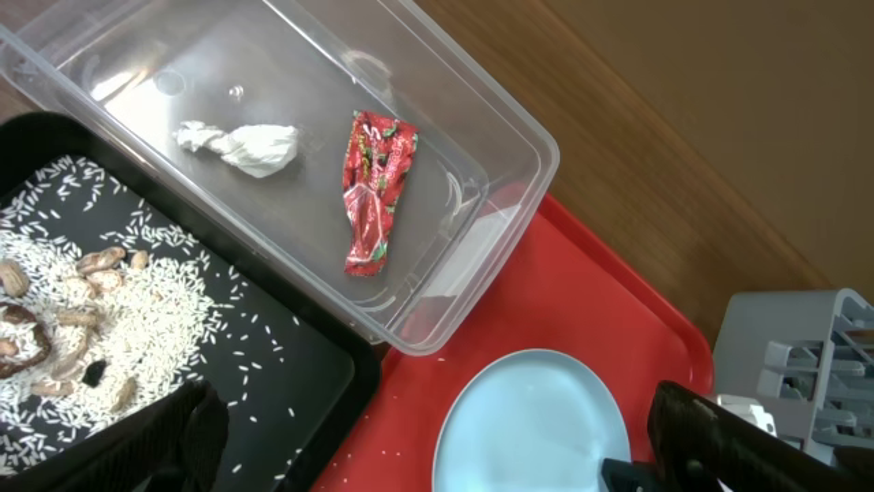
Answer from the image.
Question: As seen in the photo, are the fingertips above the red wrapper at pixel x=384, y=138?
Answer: no

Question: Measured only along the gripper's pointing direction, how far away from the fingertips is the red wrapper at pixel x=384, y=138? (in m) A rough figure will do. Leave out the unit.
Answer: 0.29

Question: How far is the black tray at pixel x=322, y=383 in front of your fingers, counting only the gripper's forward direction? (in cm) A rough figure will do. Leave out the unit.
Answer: 17

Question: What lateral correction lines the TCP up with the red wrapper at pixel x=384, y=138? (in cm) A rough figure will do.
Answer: left: 4

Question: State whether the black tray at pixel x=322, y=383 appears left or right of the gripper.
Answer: left

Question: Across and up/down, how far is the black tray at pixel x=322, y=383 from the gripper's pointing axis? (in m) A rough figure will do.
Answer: left: 0.08, down: 0.16

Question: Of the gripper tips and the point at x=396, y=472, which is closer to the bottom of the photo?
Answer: the point at x=396, y=472

